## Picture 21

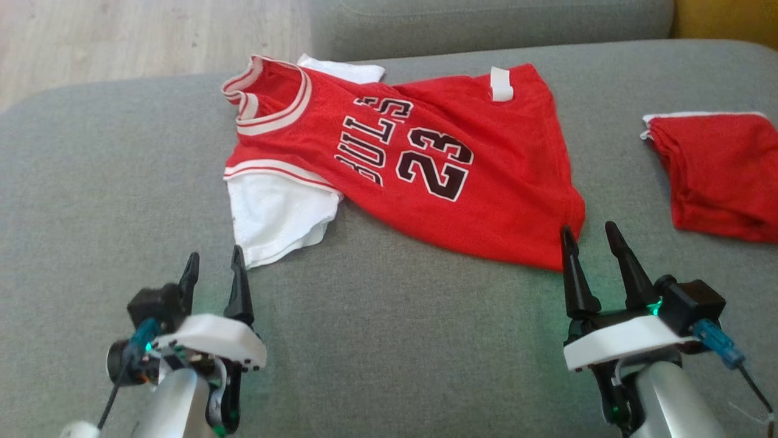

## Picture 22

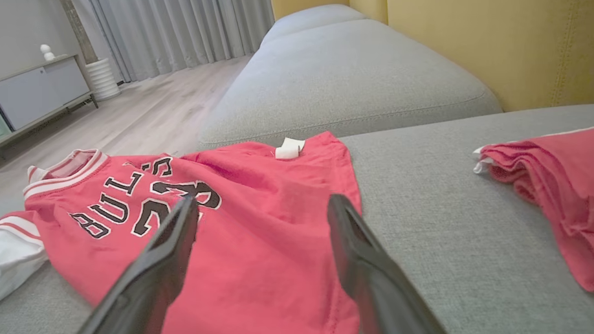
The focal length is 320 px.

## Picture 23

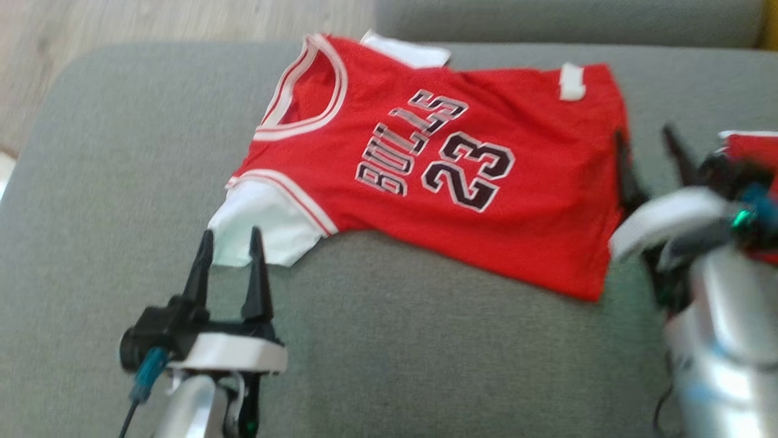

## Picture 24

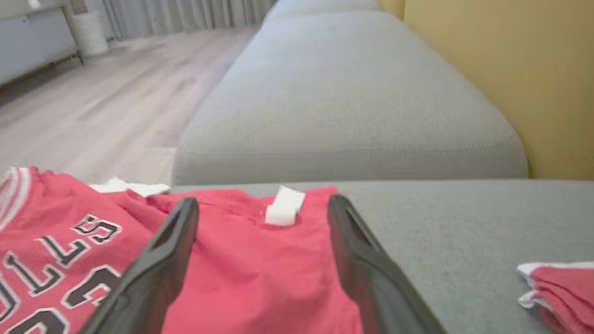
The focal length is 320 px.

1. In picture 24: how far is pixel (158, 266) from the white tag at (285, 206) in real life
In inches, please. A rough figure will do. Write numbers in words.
nine inches
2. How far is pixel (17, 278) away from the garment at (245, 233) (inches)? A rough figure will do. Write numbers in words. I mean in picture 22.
eight inches
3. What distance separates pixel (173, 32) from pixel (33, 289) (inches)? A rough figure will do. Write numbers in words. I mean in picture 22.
one hundred fifty inches
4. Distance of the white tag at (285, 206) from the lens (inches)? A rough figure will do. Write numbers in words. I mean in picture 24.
eleven inches
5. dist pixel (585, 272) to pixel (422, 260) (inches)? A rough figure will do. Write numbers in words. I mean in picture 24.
four inches
